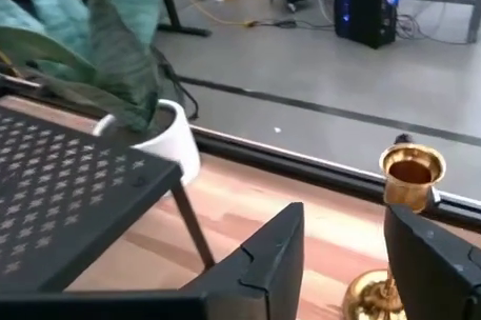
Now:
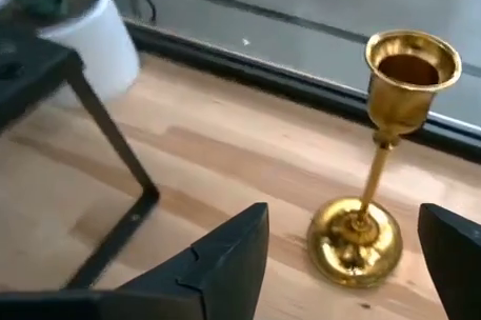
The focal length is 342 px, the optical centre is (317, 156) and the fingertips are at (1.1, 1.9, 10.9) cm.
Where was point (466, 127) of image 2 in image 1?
[479, 206]
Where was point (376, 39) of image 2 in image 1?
[385, 152]
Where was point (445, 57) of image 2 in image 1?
[433, 161]
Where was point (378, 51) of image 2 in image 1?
[388, 160]
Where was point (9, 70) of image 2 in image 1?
[139, 179]
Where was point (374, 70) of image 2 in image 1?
[386, 173]
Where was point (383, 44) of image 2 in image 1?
[391, 155]
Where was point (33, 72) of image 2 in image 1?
[153, 181]
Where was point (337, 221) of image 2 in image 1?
[368, 291]
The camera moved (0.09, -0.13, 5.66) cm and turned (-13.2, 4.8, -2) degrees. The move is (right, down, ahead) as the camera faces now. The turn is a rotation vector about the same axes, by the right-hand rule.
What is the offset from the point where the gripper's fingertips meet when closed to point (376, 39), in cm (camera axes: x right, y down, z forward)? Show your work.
In image 1: (385, 152)
Lens distortion: small
Corrected for the turn = (385, 152) rotated by (13.2, -4.8, 2) degrees = (359, 74)
Shift in y = 74 − 39 = 35 px
Pixels from centre = 74 − 156 = -82 px
Depth = (focal length × move down − pixels from centre × move ahead) ÷ shift = (342 × (-0.13) − (-82) × 5.66) ÷ 35 = (-44.46 − (-464.12)) ÷ 35 = 419.66 ÷ 35 = 12.0 cm
Right of the camera = (x − centre x) × depth ÷ focal length = (376 − 317) × 12.0 ÷ 342 = 2.1 cm
Down from the camera = (y − centre y) × depth ÷ focal length = (39 − 156) × 12.0 ÷ 342 = -4.1 cm
From the fingertips = (right, down, depth) − fingertips = (2.1, -4.1, 12.0) − (1.1, 1.9, 10.9) = (1.0, -6.0, 1.1) cm
Between the fingers? no
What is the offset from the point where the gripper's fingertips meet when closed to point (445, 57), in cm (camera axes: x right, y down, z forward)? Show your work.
In image 1: (433, 161)
Lens distortion: small
Corrected for the turn = (433, 161) rotated by (13.2, -4.8, 2) degrees = (405, 85)
Shift in x = 405 − 445 = -40 px
Pixels from centre = 405 − 317 = 88 px
Depth = (focal length × move right − pixels from centre × move ahead) ÷ shift = (342 × 0.09 − 88 × 5.66) ÷ (-40) = (30.78 − 498.08) ÷ (-40) = -467.3 ÷ (-40) = 11.7 cm
Right of the camera = (x − centre x) × depth ÷ focal length = (445 − 317) × 11.7 ÷ 342 = 4.4 cm
Down from the camera = (y − centre y) × depth ÷ focal length = (57 − 156) × 11.7 ÷ 342 = -3.4 cm
From the fingertips = (right, down, depth) − fingertips = (4.4, -3.4, 11.7) − (1.1, 1.9, 10.9) = (3.3, -5.3, 0.8) cm
Between the fingers? no
